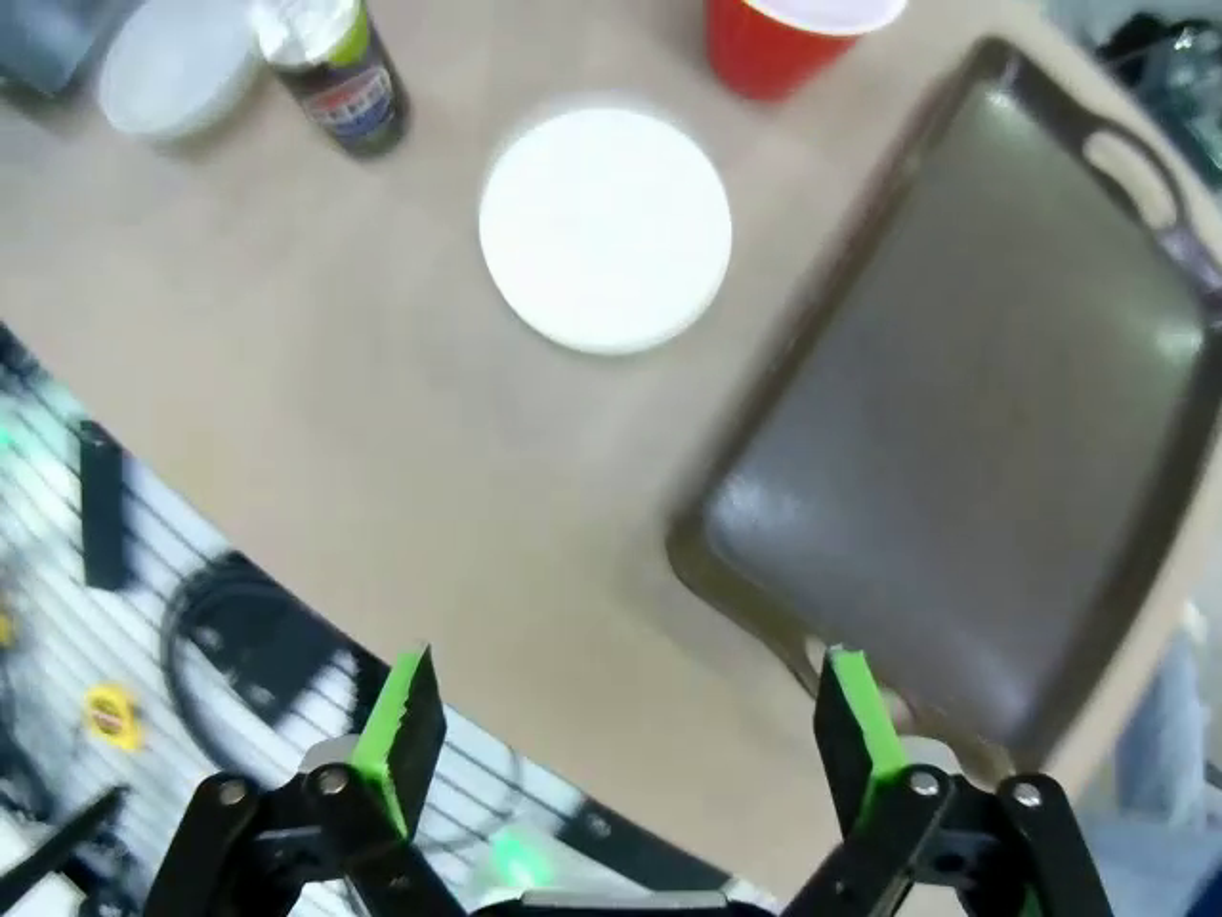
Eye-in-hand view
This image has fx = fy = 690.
Toward the bowl at [606, 230]: must the tray at [991, 423] shift left or right in the frame?
Answer:
left
Compared with the tray at [991, 423], is the bowl at [606, 230] down or up in the picture?
Answer:
up
If the gripper fingers can only open to 17 cm, is the bowl at [606, 230] narrow enough to fit between them? Reply YES or NO.
Answer:
YES
